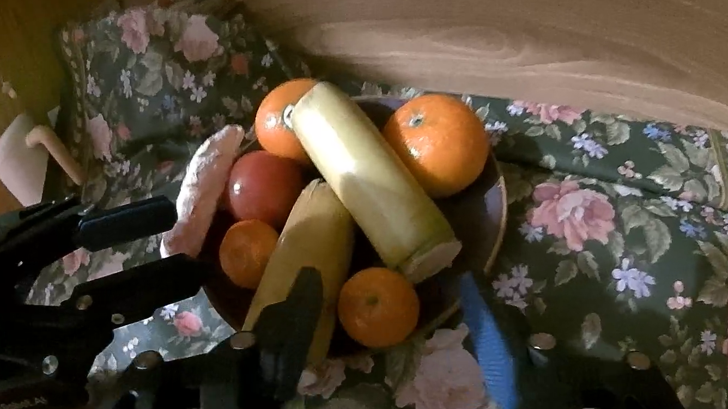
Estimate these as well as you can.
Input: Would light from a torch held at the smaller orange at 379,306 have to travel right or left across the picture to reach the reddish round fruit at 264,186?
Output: left
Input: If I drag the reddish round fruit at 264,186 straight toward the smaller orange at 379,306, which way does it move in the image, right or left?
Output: right
